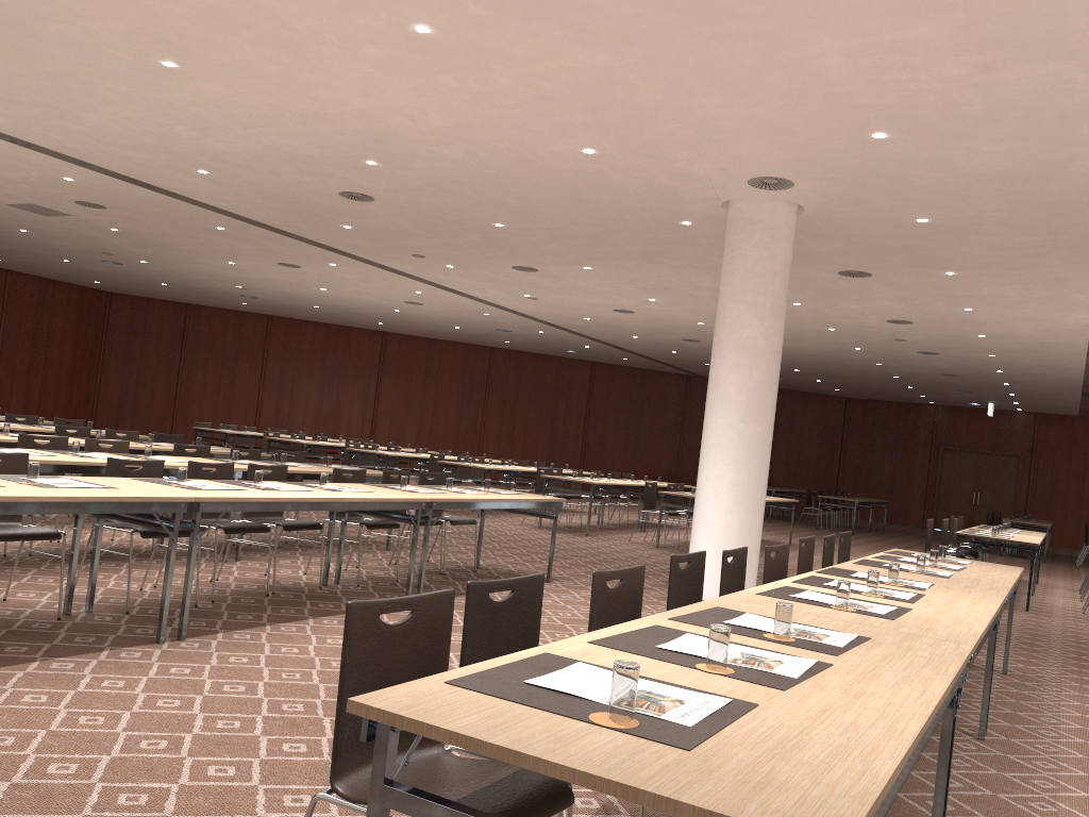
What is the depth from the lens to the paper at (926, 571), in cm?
608.7
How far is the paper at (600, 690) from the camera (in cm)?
214.6
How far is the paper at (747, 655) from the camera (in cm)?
270.6
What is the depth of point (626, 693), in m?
1.900
